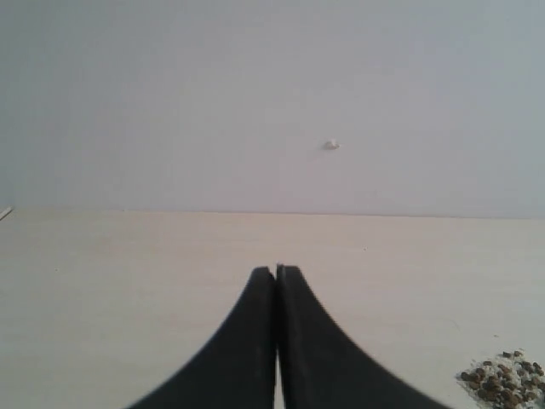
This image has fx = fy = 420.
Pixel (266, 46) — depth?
615 millimeters.
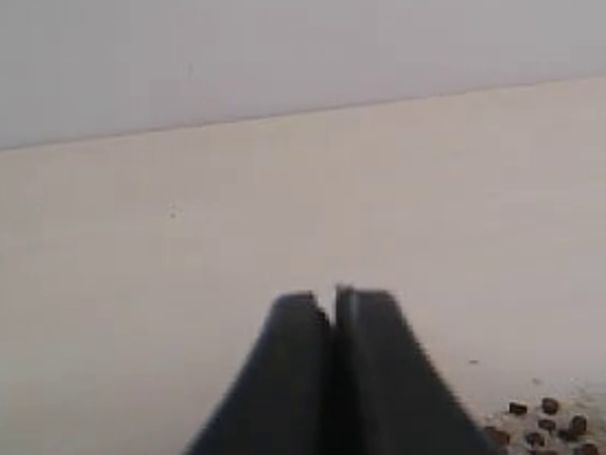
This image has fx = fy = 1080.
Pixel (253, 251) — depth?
601 millimeters.
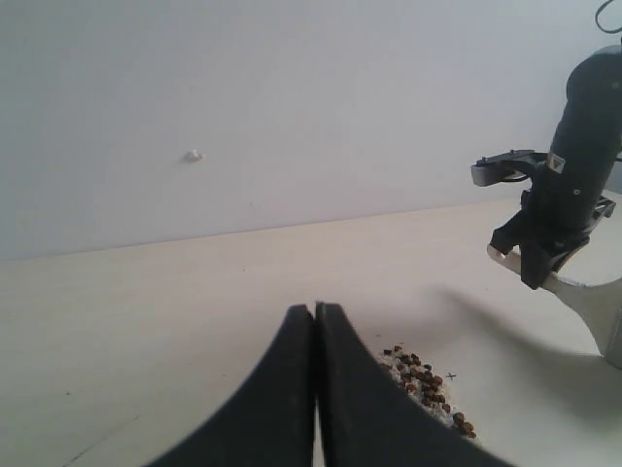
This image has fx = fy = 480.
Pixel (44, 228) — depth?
630 millimeters.
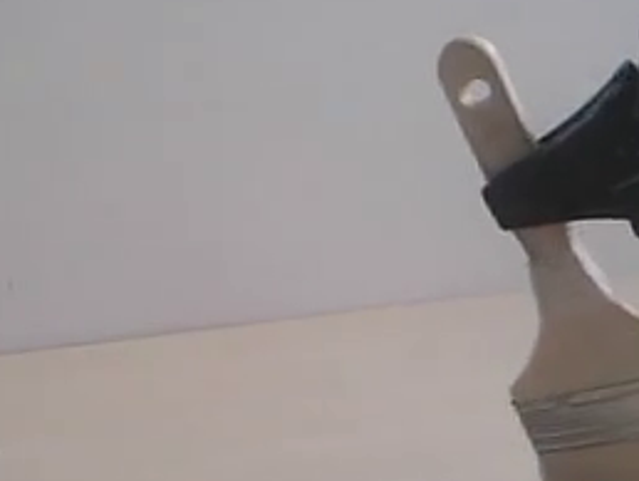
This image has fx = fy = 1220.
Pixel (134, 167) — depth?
727 millimeters.
